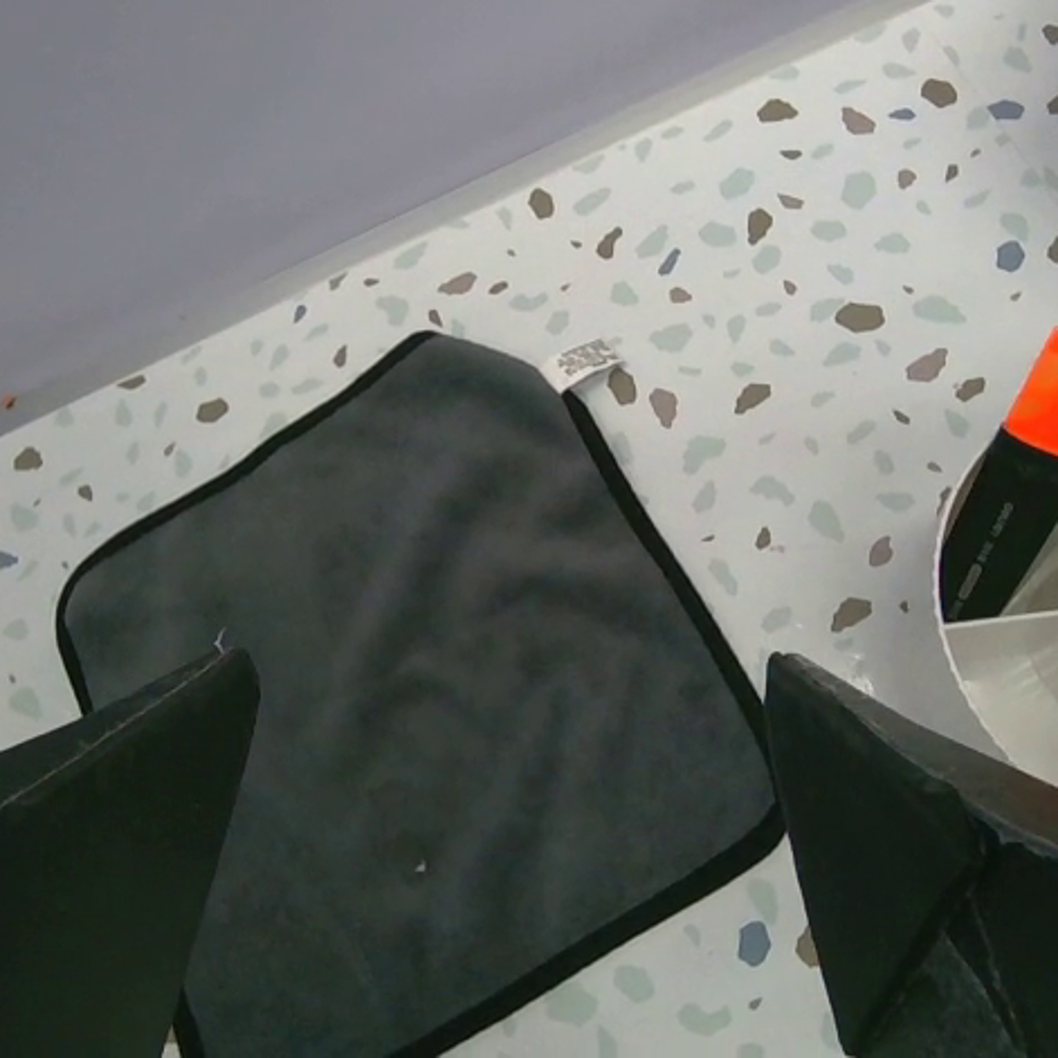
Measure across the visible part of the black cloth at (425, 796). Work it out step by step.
Physical span ≈ 28.3 cm
Edges: (231, 473), (541, 988)
Span in pixels = sqrt((541 - 231)^2 + (988 - 473)^2) = 601 px
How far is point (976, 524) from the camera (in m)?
0.277
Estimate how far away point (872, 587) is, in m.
0.361
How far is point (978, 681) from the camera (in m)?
0.333
